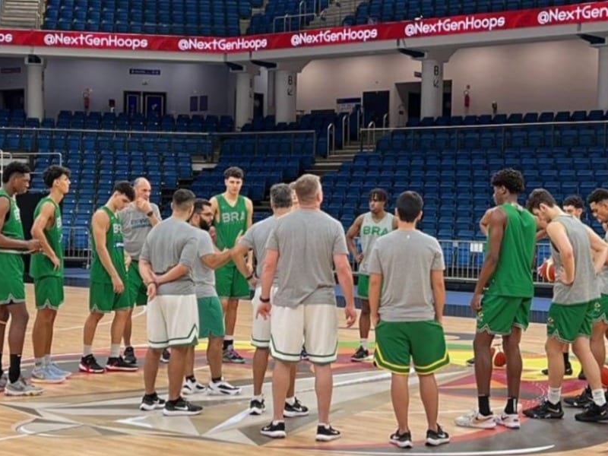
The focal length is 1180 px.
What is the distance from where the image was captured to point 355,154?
100 ft

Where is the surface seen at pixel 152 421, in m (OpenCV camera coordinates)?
(-1.18, 1.51, 9.18)

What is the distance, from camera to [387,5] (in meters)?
32.7

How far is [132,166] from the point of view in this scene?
101ft

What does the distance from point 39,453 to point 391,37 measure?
2426 centimetres

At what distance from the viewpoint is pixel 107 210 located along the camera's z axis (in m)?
11.6

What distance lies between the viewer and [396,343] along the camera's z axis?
832 cm

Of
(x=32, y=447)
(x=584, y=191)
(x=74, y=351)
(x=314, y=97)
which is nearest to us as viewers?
(x=32, y=447)

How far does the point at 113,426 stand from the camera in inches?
355

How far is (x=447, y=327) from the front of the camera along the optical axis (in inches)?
656

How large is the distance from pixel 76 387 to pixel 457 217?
1496cm

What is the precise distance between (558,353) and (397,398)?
1779mm

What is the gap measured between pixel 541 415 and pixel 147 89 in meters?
30.9

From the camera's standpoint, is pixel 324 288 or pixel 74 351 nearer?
pixel 324 288

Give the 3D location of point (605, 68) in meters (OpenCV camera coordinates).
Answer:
(7.35, -3.90, 28.82)

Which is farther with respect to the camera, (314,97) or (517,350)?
(314,97)

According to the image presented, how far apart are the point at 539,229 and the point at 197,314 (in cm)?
383

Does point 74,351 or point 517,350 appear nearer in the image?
point 517,350

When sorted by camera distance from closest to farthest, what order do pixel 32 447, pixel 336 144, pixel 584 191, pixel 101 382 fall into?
pixel 32 447 → pixel 101 382 → pixel 584 191 → pixel 336 144

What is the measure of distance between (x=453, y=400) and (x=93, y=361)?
367 cm

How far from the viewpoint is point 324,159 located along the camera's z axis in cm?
3162

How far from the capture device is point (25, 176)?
34.1 feet

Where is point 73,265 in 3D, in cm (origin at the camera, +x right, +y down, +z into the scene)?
(-530, 86, 2705)
